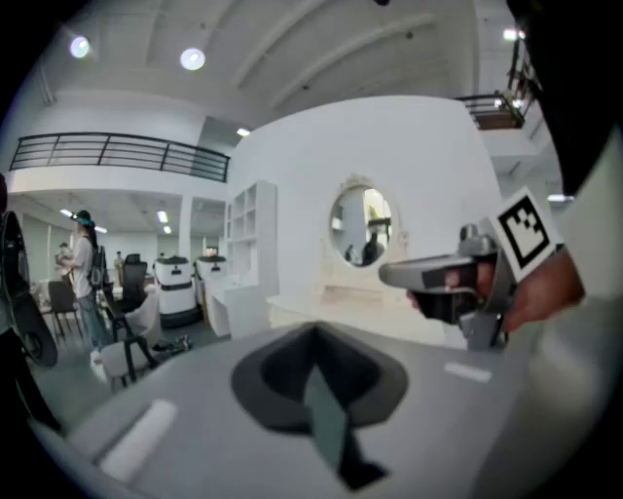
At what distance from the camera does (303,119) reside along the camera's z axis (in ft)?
4.54

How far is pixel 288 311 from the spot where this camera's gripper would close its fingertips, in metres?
0.74

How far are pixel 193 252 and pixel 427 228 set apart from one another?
288.75 inches

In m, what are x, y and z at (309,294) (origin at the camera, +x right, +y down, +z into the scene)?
(-0.030, 0.328, 1.027)

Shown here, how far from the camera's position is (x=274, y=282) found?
1.57 meters

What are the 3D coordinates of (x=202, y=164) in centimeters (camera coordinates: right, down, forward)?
(-251.2, -194.3, 259.9)

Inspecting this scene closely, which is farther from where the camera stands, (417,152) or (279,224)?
(279,224)

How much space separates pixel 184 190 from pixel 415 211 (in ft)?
12.27

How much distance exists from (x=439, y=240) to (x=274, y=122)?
8.343ft

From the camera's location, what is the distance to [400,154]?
78.7 cm

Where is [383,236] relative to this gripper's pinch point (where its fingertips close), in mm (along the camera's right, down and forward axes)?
(440, -137, 775)

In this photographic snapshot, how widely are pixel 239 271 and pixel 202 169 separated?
2698 millimetres

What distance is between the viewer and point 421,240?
29.15 inches

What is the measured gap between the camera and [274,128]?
1759 millimetres

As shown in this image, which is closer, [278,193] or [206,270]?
[278,193]

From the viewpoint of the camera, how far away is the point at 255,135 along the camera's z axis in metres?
2.18

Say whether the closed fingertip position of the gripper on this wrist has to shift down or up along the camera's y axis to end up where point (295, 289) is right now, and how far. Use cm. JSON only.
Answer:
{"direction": "down", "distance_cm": 34.7}

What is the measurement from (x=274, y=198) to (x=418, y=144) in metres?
1.45

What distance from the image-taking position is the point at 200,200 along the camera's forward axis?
269.1 cm

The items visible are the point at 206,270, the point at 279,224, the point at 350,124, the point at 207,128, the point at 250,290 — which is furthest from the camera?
the point at 207,128

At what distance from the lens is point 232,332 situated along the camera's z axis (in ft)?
3.87

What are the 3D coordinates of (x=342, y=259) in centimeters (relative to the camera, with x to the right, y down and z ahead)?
(20.9, 7.5, 104.3)

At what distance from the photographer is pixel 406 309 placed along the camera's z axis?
62.6cm

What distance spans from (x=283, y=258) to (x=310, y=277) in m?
0.41

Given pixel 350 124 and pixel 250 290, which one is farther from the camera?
pixel 250 290

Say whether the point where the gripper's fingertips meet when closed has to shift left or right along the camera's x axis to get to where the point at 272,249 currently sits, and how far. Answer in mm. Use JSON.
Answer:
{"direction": "left", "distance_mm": 456}

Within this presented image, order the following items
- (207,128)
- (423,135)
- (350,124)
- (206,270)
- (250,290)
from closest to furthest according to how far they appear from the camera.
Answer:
(423,135) < (350,124) < (250,290) < (206,270) < (207,128)
